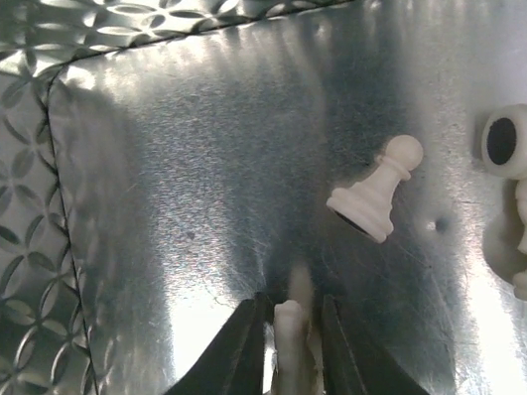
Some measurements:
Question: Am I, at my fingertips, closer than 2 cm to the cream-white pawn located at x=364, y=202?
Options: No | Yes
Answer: No

